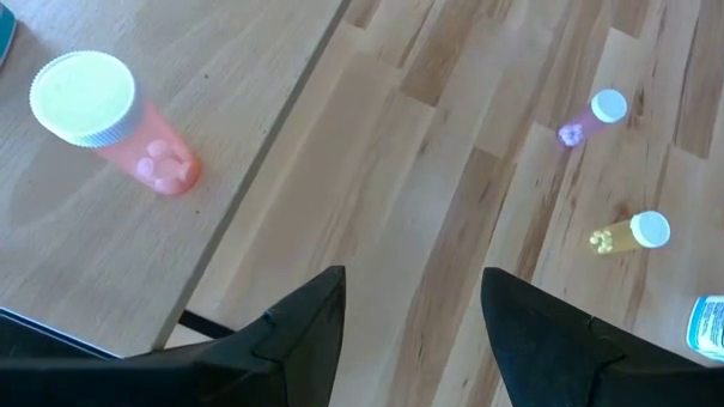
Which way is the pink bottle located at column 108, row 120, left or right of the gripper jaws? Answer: left
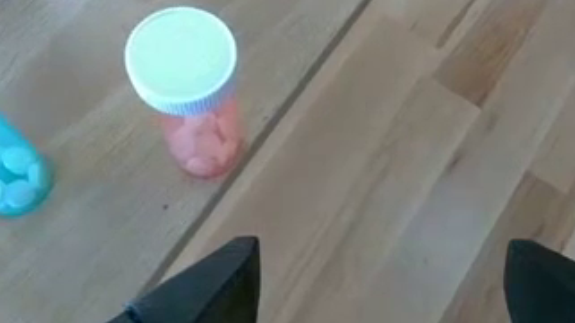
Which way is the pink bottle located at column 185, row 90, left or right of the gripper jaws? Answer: left
